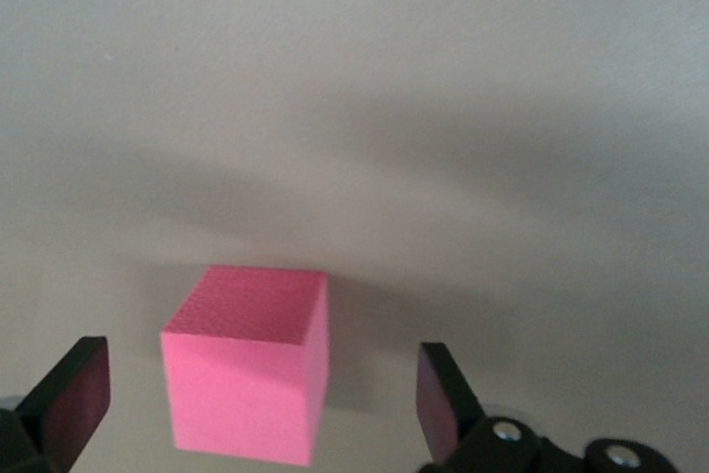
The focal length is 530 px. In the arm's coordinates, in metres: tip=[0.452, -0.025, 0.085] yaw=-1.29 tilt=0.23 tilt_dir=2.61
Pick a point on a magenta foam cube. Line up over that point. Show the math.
Magenta foam cube: at (246, 340)
Where the gripper would land: (308, 251)
Gap right in the image ≈ -0.017 m
Gap up in the image ≈ -0.016 m
Image right, in the arm's axes = (cos(yaw), sin(yaw)) = (cos(-1.29), sin(-1.29)) = (0.277, -0.961)
Image up, in the arm's axes = (-sin(yaw), cos(yaw)) = (0.961, 0.277)
Move = gap right × image right + gap up × image up = -0.017 × (0.277, -0.961) + (-0.016) × (0.961, 0.277) = (-0.020, 0.012) m
New position = tip + move = (0.452, -0.025) + (-0.020, 0.012) = (0.432, -0.013) m
Distance to move = √((-0.020)² + 0.012²) = 0.023 m
Lined up to begin with (within 0.02 m)? 0.023 ≥ 0.02, so no
